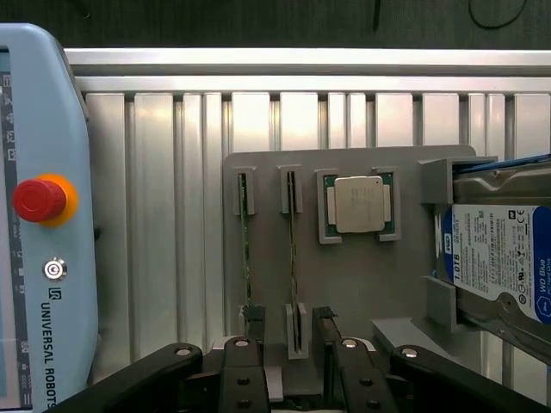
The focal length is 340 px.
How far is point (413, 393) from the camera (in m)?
0.095
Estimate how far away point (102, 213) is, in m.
0.276
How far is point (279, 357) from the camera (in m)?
0.273
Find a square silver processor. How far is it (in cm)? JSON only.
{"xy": [358, 194], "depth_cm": 26.1}
